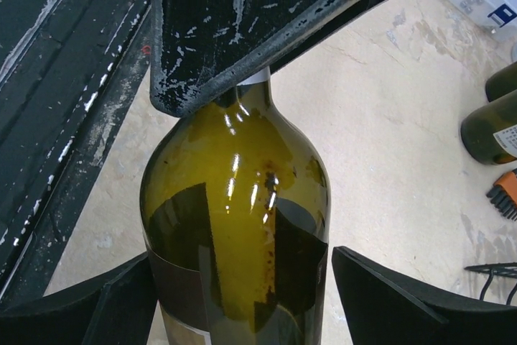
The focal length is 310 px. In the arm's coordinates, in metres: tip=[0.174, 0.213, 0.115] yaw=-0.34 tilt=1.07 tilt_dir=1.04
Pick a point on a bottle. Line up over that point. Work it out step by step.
Bottle: pixel (235, 192)
Where the gripper would land: (248, 253)
Error right in the picture: about -0.023 m
Error up in the picture: about 0.014 m
Picture right, in the arm's axes = (cos(yaw), sin(yaw)) = (cos(-0.34), sin(-0.34)) = (0.943, -0.333)
Picture up, in the arm's axes = (-sin(yaw), cos(yaw)) = (0.333, 0.943)
Move = error right * picture right + error up * picture up = -0.023 * (0.943, -0.333) + 0.014 * (0.333, 0.943) = (-0.017, 0.021) m
New position = tip + move = (0.174, 0.213) + (-0.017, 0.021) = (0.157, 0.234) m
Length of the move = sqrt((-0.017)^2 + 0.021^2) = 0.027 m
Lined up already (within 0.02 m)? 0.027 >= 0.02, so no
